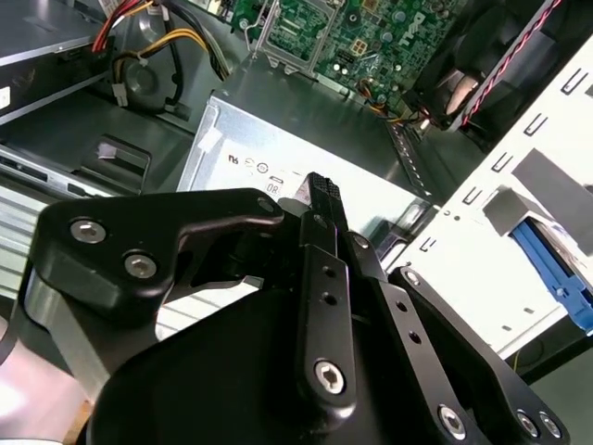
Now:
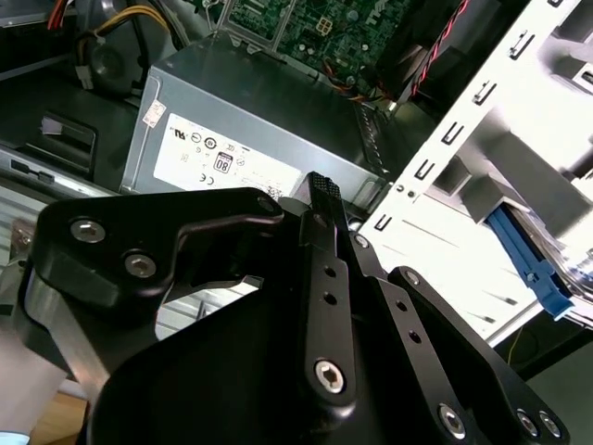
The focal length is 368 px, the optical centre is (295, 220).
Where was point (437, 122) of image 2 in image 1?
[486, 151]
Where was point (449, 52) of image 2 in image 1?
[501, 85]
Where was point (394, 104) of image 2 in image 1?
[427, 123]
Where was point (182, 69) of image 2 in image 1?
[237, 98]
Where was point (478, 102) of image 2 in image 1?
[529, 133]
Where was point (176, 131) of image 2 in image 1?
[230, 156]
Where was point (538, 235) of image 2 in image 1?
[565, 251]
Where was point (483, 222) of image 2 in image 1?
[507, 235]
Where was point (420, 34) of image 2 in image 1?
[464, 64]
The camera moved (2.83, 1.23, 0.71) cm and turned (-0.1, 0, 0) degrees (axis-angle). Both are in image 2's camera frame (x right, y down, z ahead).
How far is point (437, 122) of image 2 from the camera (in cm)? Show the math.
Same point in image 1: (486, 151)
Lens distortion: small
With the camera's turn undone = (486, 151) rotated by (0.1, 0, 0) degrees = (486, 150)
Parallax in x = 486 - 437 = 49 px
Pixels from centre = 486 - 295 = 191 px
Depth = (focal length * move right - pixels from centre * move ahead) / parallax = (368 * 2.83 - 191 * 0.71) / 49 = (1041.44 - 135.61) / 49 = 905.83 / 49 = 18.5 cm
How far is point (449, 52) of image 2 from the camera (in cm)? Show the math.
Same point in image 1: (501, 85)
Lens distortion: small
With the camera's turn undone = (501, 85) rotated by (0.1, 0, 0) degrees = (501, 84)
Parallax in x = 501 - 449 = 52 px
Pixels from centre = 501 - 295 = 206 px
Depth = (focal length * move right - pixels from centre * move ahead) / parallax = (368 * 2.83 - 206 * 0.71) / 52 = (1041.44 - 146.26) / 52 = 895.18 / 52 = 17.2 cm
